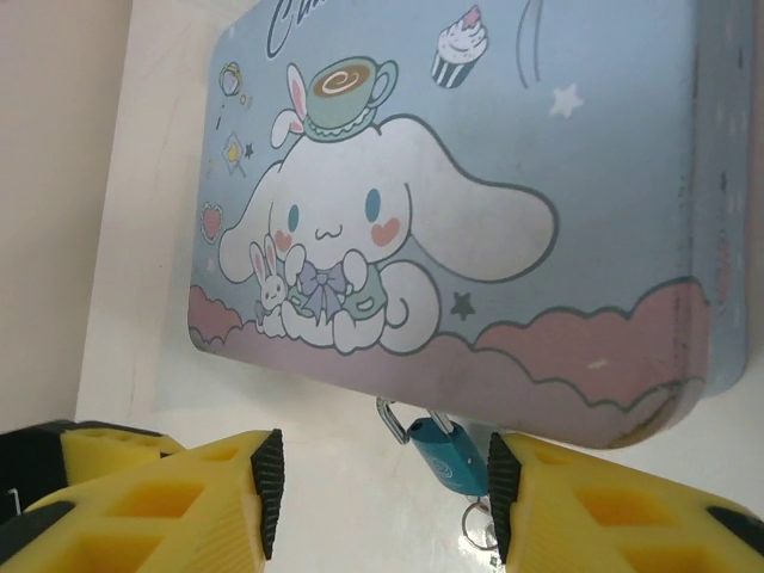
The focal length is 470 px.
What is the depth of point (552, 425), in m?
0.08
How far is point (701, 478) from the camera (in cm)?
12.4
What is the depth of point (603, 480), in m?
0.07
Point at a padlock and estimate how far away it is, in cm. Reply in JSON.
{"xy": [442, 441], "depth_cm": 14.9}
